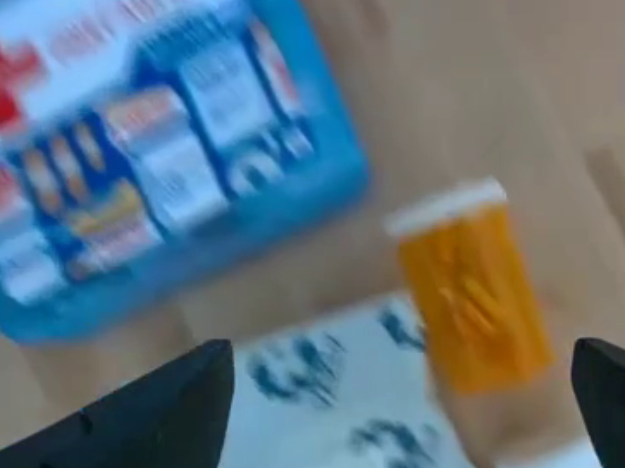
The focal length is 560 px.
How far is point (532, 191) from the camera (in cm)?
22.3
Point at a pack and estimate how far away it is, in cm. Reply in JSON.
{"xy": [333, 467], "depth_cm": 18.6}
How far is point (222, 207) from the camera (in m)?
0.197
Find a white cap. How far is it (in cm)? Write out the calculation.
Position in the image: (448, 209)
Opposite edges: (386, 228), (500, 187)
Span in the image = sqrt((500 - 386)^2 + (228 - 187)^2) = 121 px
Actual span: about 4.0 cm
Depth = focal length * actual span / span in the image = 560 * 4.0 / 121 = 18.5 cm
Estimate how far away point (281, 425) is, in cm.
18.7
